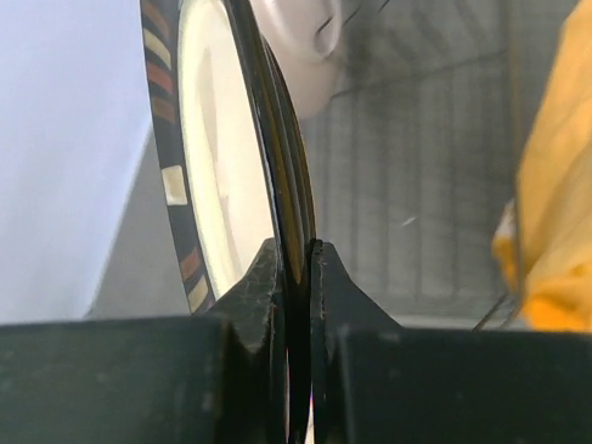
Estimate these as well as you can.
Query: Tell me the distance between the camera and the spot at column 67, row 192.
[A] 69cm
[B] 128cm
Result: [A] 69cm
Query: How far off is the spot at column 330, row 38 from the spot at column 196, row 181?
[A] 7cm
[B] 12cm
[C] 22cm
Result: [C] 22cm
Query: Is it the case that the spot at column 531, row 237 lies farther from the camera than the spot at column 558, row 375?
[A] No
[B] Yes
Result: [B] Yes
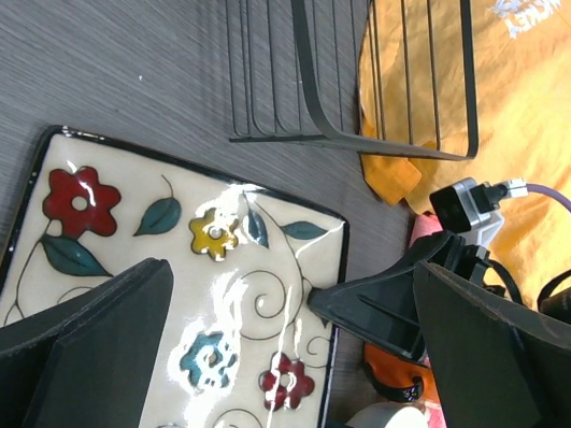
Query: Tell me the distance between the camera and the spot at column 240, row 307.
[A] 7cm
[B] 29cm
[C] 3cm
[D] 14cm
Result: [B] 29cm
Query: How far off is the spot at column 430, row 218 from the spot at column 419, row 332?
[A] 51cm
[B] 12cm
[C] 106cm
[D] 25cm
Result: [D] 25cm
Query: Is it the case that the spot at column 430, row 218 lies farther from the camera than the spot at column 481, row 227?
[A] Yes
[B] No
Result: [A] Yes
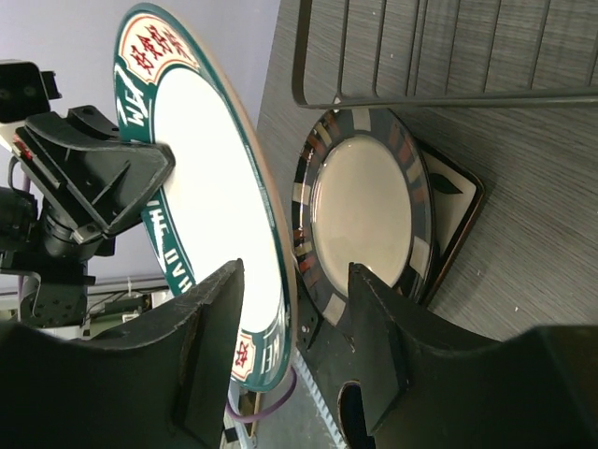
Query: Tell me the distance between the camera and the spot at column 491, row 237.
[A] 121cm
[B] 43cm
[C] 72cm
[D] 26cm
Result: [D] 26cm
Query: How far off is the spot at column 462, row 37 from the spot at column 215, row 16?
[A] 44cm
[B] 27cm
Result: [A] 44cm
Query: Is it the case that the spot at column 182, row 112 lies farther from the camera than the spot at column 485, row 77?
[A] No
[B] Yes
Result: [A] No
